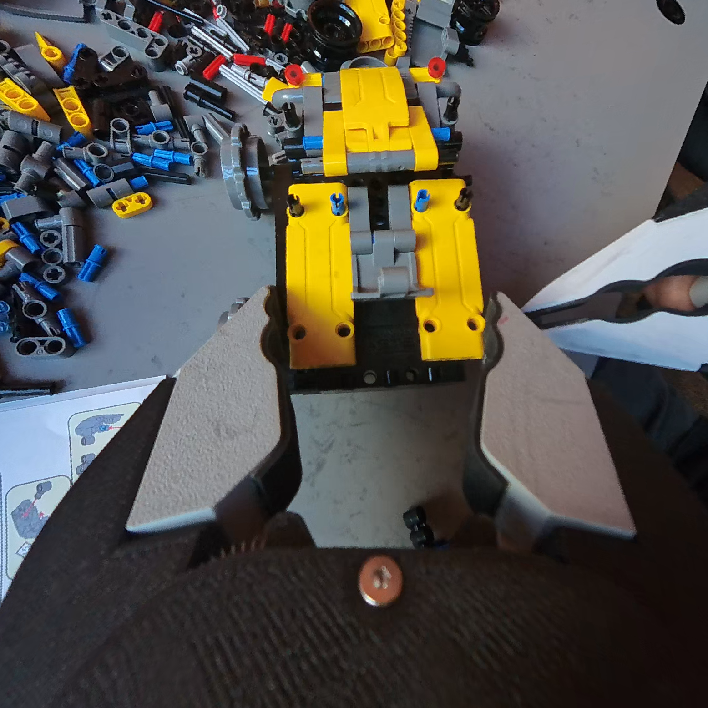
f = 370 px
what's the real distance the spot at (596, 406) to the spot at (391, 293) 72 millimetres
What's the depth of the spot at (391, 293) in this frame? 127 millimetres
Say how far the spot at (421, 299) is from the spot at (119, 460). 99 millimetres
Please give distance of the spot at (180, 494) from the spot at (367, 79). 151 millimetres
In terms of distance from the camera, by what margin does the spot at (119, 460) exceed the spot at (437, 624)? 28 millimetres
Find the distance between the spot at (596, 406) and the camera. 79 millimetres
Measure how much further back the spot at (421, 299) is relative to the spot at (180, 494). 63 millimetres
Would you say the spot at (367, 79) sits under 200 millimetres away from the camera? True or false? True
